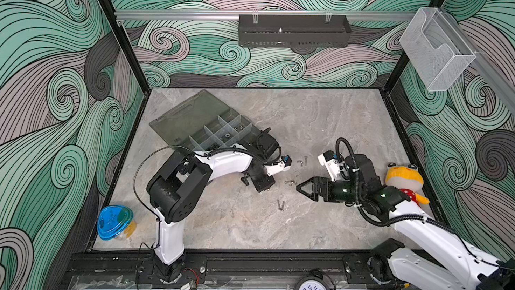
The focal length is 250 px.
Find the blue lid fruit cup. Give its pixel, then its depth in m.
(115, 222), 0.742 m
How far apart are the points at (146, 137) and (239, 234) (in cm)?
54.7
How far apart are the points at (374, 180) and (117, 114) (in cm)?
96.0
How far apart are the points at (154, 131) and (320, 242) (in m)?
0.750
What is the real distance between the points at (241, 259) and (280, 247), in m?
0.126
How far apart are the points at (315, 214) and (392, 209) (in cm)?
34.4
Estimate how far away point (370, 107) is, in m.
1.171
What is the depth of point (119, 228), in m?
0.730
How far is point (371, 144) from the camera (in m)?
1.036
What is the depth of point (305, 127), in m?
1.096
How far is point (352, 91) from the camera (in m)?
1.234
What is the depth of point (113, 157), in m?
1.003
